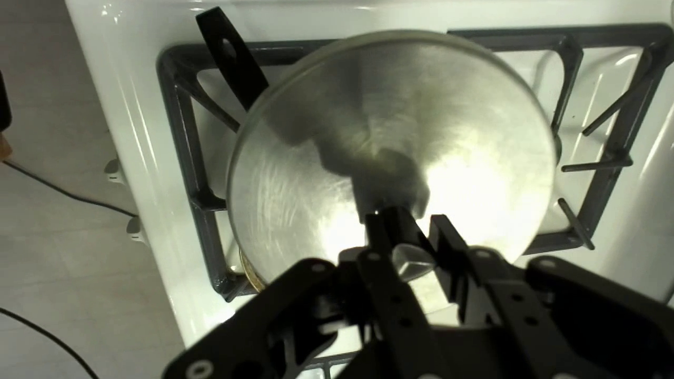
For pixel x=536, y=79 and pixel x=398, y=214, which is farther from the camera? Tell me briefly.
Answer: Pixel x=536, y=79 lies farther out.
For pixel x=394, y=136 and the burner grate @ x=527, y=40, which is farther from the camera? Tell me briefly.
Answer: The burner grate @ x=527, y=40 lies farther out.
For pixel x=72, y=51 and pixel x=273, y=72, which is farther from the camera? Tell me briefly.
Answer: Pixel x=72, y=51 lies farther out.
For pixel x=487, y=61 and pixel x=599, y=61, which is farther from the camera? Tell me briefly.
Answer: Pixel x=599, y=61 lies farther out.
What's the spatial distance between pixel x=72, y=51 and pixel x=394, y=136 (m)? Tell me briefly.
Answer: roughly 1.284 m
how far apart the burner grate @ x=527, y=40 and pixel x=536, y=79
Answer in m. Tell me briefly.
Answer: I get 0.045 m.
